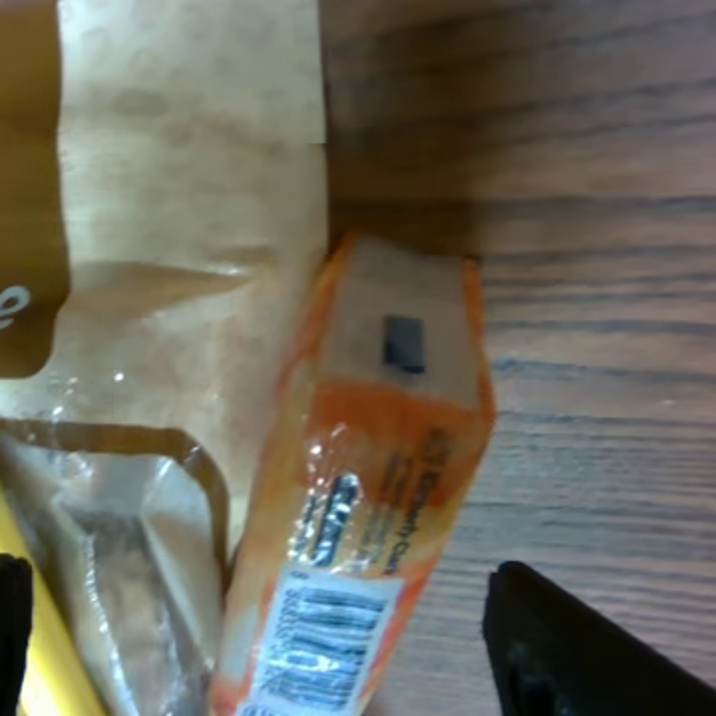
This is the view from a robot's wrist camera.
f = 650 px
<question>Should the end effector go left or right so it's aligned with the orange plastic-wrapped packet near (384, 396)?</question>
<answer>Right.</answer>
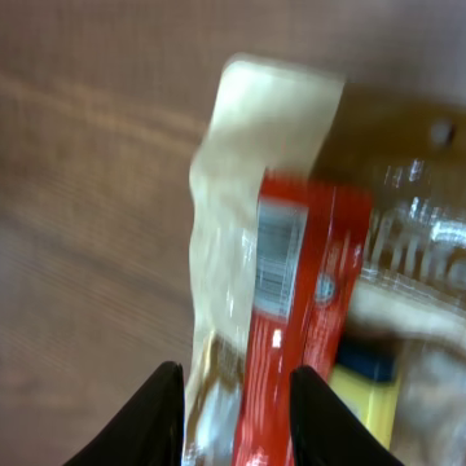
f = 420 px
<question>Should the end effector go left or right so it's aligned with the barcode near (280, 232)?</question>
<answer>Right.</answer>
